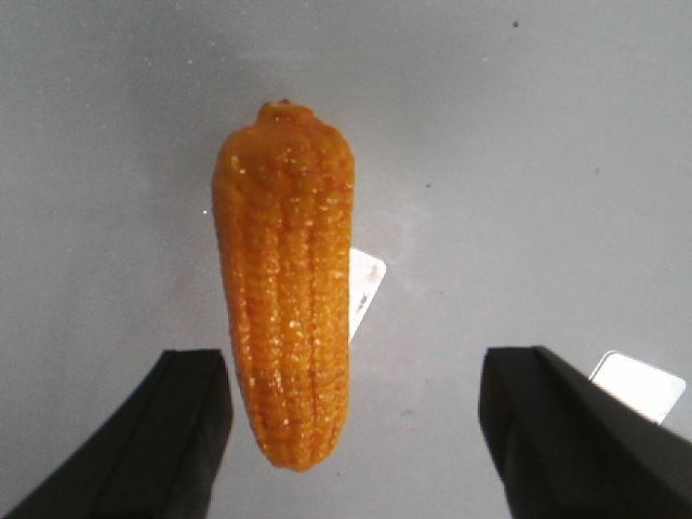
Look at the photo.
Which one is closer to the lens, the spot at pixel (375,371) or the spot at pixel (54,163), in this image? The spot at pixel (54,163)
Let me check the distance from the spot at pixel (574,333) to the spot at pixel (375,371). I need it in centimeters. 8.6 cm
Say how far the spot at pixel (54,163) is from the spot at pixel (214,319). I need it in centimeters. 7.9 cm
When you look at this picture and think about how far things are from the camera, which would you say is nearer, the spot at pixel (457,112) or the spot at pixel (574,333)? The spot at pixel (457,112)
